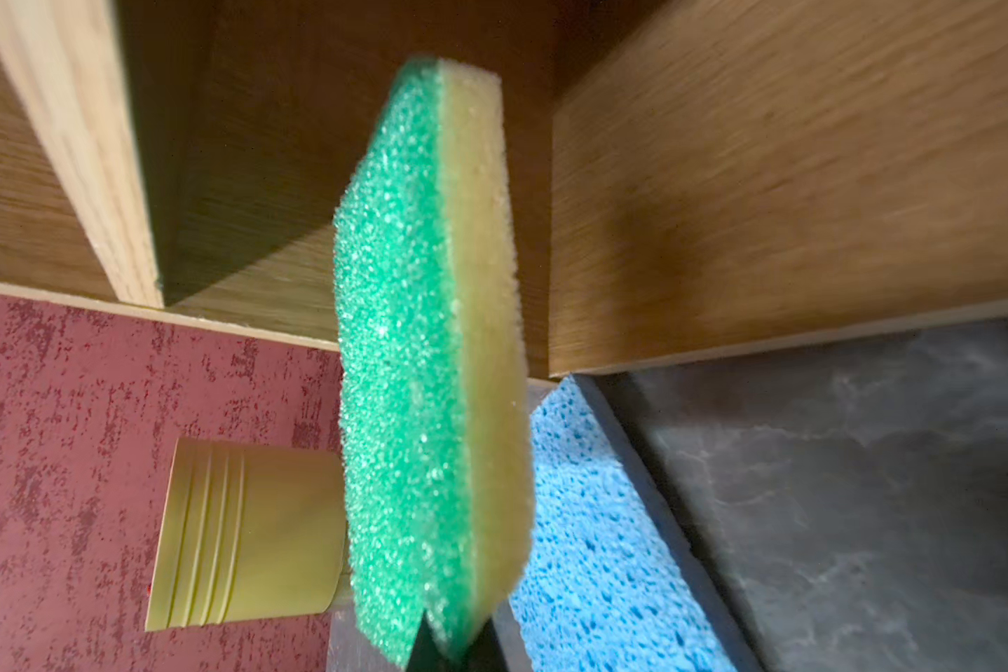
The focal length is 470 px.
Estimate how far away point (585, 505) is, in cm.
17.8
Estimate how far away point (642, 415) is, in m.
0.182
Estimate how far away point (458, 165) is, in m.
0.086
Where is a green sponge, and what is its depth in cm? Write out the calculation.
Location: (426, 263)
Edge pixels: (414, 61), (448, 655)
Apparent span = √((448 − 414)² + (655 − 61)²) = 595 px
True span ≈ 10.1 cm
Distance = focal length × true span ÷ apparent span = 470 × 10.1 ÷ 595 = 8.0 cm
